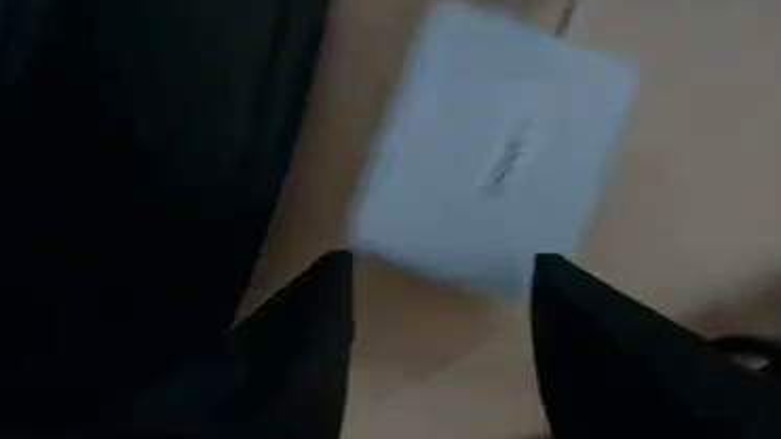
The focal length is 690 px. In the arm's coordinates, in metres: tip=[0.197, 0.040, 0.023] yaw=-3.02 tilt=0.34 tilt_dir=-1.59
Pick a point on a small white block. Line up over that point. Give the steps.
Small white block: at (497, 150)
Going straight down, the gripper lands at: (420, 250)
Gap right in the picture: about 0.016 m
Gap up in the picture: about 0.020 m
Picture right, in the arm's axes = (cos(yaw), sin(yaw)) = (cos(-3.02), sin(-3.02)) = (-0.993, -0.121)
Picture up, in the arm's axes = (-sin(yaw), cos(yaw)) = (0.121, -0.993)
Move = gap right * picture right + gap up * picture up = 0.016 * (-0.993, -0.121) + 0.020 * (0.121, -0.993) = (-0.013, -0.022) m
New position = tip + move = (0.197, 0.040) + (-0.013, -0.022) = (0.184, 0.018) m
Length of the move = sqrt((-0.013)^2 + (-0.022)^2) = 0.026 m
Lined up already (within 0.02 m)? 0.026 >= 0.02, so no
